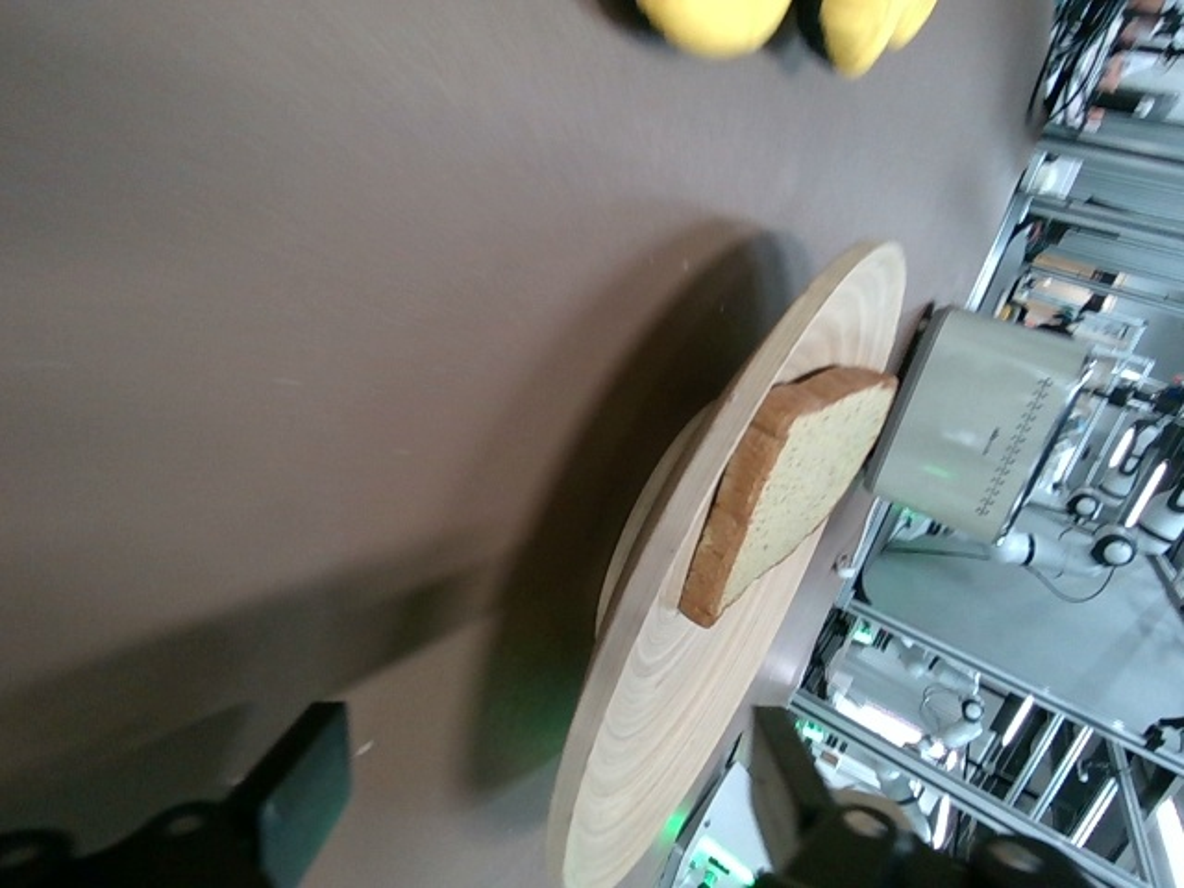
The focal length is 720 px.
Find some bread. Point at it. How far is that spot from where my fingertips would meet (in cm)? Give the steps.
Where the fingertips would meet: at (552, 723), depth ≈ 16.4 cm
Bread: at (803, 448), depth ≈ 24.6 cm
Ahead = object depth - fingertip depth = 24.6 - 16.4 = 8.2 cm
Right of the fingertips ≈ 8.1 cm
Down from the fingertips ≈ -6.3 cm
Total distance = √(ahead² + right² + down²) = √(8.2² + 8.1² + (-6.3)²) = 13.1 cm
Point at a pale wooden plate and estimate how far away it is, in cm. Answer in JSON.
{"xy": [692, 685], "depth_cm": 37.5}
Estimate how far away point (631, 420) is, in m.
0.236
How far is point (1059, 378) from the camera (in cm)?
78.8
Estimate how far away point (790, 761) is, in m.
0.126
